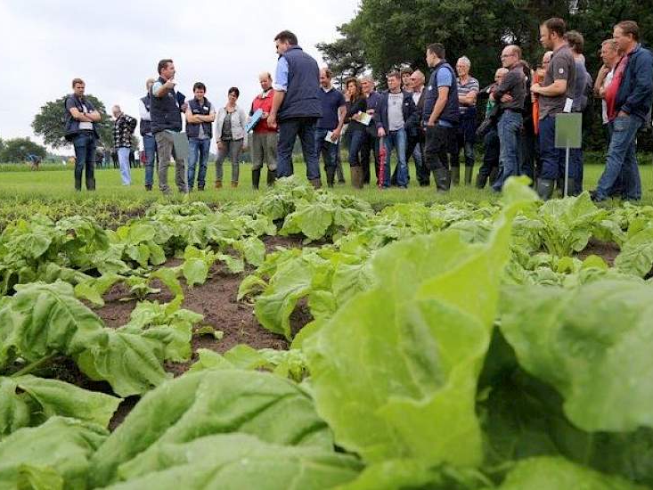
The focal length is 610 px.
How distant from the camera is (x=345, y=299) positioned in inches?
101

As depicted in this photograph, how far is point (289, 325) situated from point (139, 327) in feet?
2.56

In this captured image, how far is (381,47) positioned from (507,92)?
35011mm

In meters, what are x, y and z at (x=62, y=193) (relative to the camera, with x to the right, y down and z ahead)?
(-4.59, -0.89, 10.67)

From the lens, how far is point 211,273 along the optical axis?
438 cm

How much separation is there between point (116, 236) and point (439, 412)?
451 cm

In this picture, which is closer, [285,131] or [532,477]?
[532,477]

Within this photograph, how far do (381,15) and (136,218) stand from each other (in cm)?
3910

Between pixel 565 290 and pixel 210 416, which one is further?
pixel 210 416

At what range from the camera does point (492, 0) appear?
39570mm

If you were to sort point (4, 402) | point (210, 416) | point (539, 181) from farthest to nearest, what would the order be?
point (539, 181) > point (4, 402) > point (210, 416)

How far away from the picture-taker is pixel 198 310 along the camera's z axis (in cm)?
349

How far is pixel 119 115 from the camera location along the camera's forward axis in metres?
15.3

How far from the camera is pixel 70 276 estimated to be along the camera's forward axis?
139 inches

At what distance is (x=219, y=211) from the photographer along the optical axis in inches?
281

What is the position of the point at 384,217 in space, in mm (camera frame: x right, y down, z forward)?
(504, -237, 5346)

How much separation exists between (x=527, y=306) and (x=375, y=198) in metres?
7.61

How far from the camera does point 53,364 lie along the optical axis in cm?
247

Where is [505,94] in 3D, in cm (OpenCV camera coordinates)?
(258, -217, 887)

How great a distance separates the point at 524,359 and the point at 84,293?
272 centimetres

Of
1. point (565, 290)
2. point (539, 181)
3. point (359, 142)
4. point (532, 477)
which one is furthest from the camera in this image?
point (359, 142)

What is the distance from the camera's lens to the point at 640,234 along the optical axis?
3.74m
